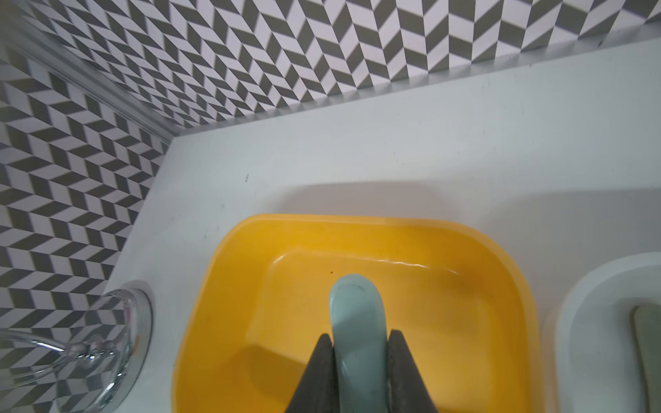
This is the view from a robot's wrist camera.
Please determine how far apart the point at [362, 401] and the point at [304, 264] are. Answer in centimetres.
17.2 cm

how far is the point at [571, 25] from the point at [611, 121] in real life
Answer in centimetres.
10.6 cm

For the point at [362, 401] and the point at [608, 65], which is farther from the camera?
The point at [608, 65]

